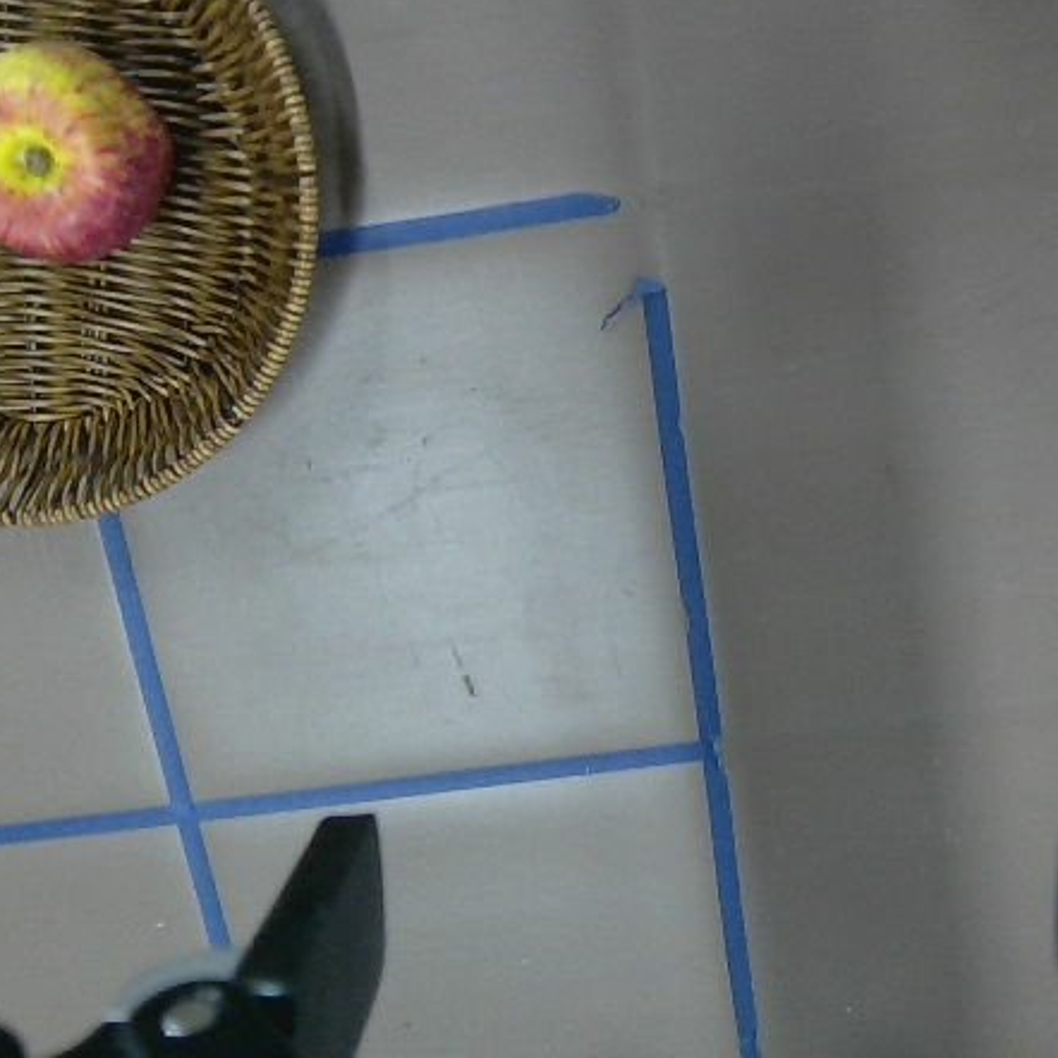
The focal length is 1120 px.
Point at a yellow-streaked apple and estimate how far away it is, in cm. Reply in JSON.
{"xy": [58, 154], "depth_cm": 37.3}
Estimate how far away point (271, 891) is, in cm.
50.7
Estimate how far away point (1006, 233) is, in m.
0.43
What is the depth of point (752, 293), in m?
0.44
